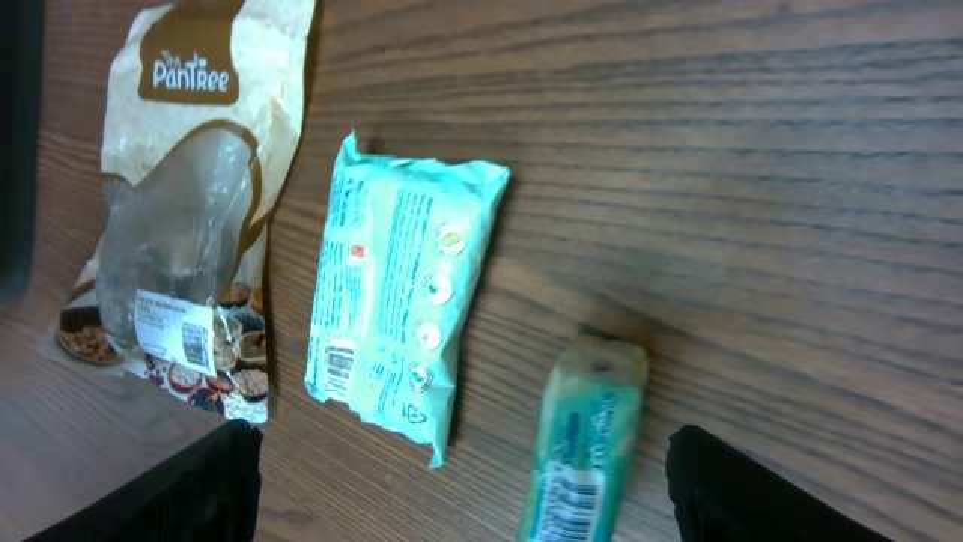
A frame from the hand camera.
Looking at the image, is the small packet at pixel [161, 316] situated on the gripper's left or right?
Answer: left
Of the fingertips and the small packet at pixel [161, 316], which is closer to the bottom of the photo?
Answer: the fingertips
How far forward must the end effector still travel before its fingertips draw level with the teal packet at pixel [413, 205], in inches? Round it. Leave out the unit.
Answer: 4
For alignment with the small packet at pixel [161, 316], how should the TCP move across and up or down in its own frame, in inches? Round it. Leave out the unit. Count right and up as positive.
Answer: -6, -2
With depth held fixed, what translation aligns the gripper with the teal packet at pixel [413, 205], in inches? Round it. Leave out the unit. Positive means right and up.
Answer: -1, +1
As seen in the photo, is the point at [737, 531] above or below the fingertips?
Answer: below
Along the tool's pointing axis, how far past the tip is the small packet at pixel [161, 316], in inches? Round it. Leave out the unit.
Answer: 6
